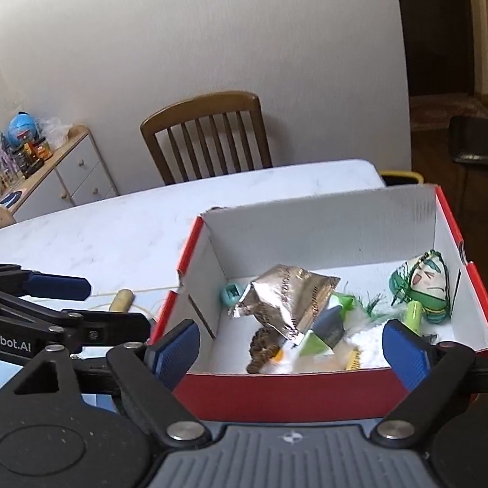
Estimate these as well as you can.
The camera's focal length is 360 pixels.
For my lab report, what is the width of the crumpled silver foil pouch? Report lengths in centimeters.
That'd be about 7.5 centimetres.
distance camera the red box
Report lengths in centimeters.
Roughly 25.4 centimetres.
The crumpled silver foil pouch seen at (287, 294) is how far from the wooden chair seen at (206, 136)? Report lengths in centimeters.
About 105.4 centimetres apart.
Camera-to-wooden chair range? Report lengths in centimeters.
125.6 centimetres or so.
